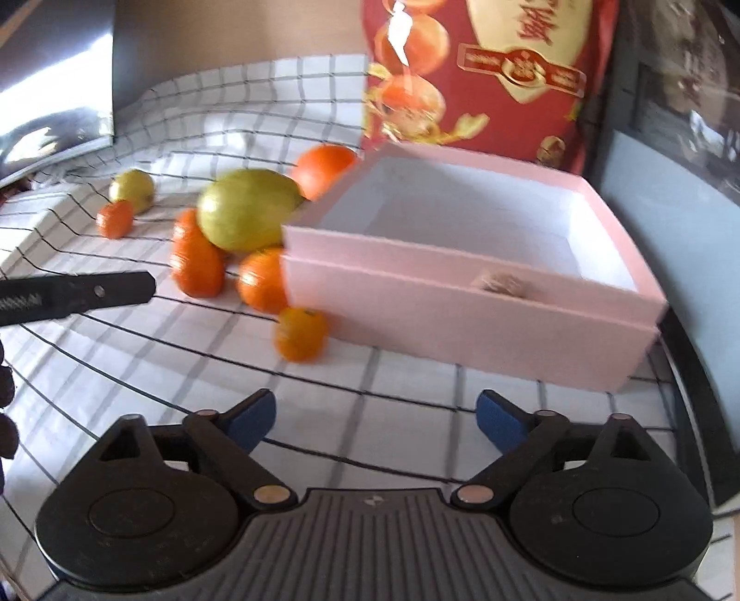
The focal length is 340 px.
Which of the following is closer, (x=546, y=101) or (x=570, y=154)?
(x=546, y=101)

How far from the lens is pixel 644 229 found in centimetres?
20.9

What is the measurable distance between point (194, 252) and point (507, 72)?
30.1 centimetres

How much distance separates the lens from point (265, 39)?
356 mm

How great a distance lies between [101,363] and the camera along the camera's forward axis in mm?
177

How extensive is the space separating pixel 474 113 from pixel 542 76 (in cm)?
7.8

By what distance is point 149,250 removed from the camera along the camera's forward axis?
11.12 inches

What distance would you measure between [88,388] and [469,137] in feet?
1.228

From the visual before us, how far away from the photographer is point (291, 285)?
0.182 metres

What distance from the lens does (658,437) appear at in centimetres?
14.0

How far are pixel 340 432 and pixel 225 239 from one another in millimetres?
134

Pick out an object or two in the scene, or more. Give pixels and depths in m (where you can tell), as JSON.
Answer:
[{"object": "small orange", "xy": [300, 334], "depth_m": 0.173}, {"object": "dark screen", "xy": [51, 79]}, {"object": "pink box", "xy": [467, 296], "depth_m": 0.155}]

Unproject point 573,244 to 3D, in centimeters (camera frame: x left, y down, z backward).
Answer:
(-18.9, -6.4, -28.3)

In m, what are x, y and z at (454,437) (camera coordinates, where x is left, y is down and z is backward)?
(-0.038, 0.059, -0.153)

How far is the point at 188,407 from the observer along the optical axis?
0.526ft

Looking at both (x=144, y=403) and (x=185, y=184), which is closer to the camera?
(x=144, y=403)

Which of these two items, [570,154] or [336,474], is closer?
[336,474]

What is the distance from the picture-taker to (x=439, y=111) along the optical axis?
28.9cm
